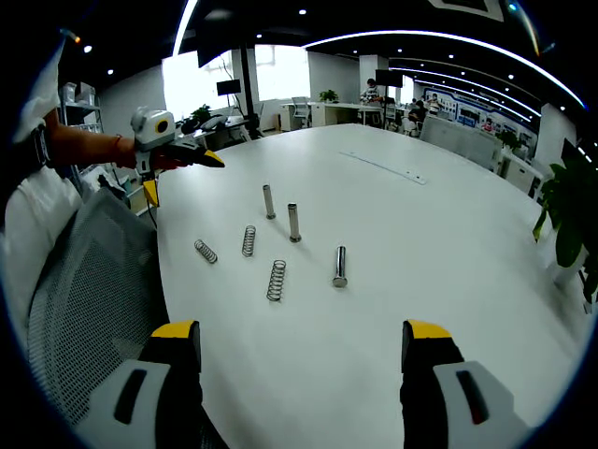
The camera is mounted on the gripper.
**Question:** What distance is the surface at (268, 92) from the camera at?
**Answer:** 402.3 cm

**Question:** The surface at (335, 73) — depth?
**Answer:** 449.8 cm

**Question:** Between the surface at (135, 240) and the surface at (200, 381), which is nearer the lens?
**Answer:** the surface at (200, 381)

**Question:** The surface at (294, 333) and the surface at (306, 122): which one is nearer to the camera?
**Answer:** the surface at (294, 333)

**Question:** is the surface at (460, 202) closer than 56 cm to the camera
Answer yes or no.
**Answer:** yes

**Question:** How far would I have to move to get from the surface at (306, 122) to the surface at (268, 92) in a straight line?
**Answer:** 137.7 cm

